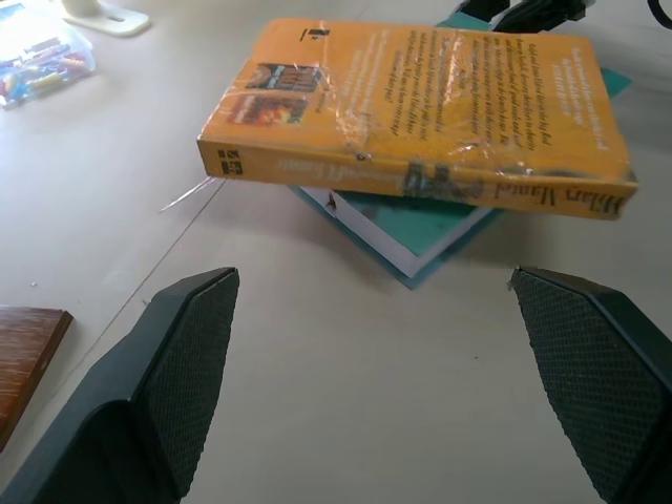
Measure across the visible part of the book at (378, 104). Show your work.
Actual size ~ 21.3 cm
Edge pixels: (228, 89), (616, 130)
Size in the image = sqrt((616 - 228)**2 + (130 - 89)**2) = 390 px
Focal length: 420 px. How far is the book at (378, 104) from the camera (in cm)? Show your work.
Distance = focal length * actual size / size in the image = 420 * 21.3 / 390 = 22.9 cm
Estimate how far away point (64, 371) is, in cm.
20.5
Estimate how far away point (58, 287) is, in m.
0.235
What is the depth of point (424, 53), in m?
0.258
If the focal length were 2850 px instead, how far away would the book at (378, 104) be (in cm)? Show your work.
Distance = focal length * actual size / size in the image = 2850 * 21.3 / 390 = 155.7 cm
